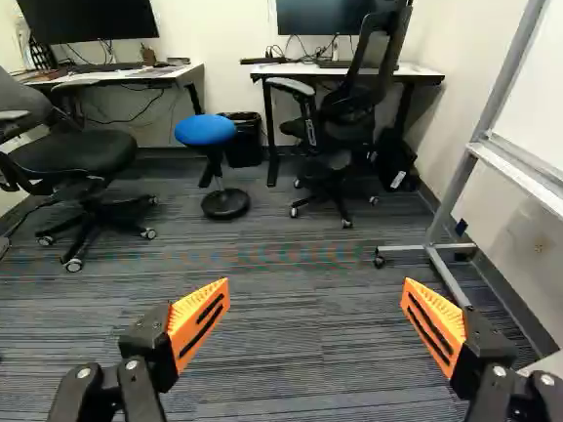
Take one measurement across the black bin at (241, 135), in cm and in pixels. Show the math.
True span ≈ 44.5 cm
Edge pixels: (240, 113), (243, 167)
Apparent span = √((243 - 240)² + (167 - 113)²) = 54 px
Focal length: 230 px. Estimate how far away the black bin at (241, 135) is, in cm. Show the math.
Distance = focal length × true span / apparent span = 230 × 44.5 / 54 = 189.5 cm
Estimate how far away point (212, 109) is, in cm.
199.5
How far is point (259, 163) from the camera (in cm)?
215.6
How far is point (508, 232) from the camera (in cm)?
107.5
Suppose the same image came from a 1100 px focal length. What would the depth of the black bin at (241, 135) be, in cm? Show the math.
Distance = focal length × true span / apparent span = 1100 × 44.5 / 54 = 906.5 cm
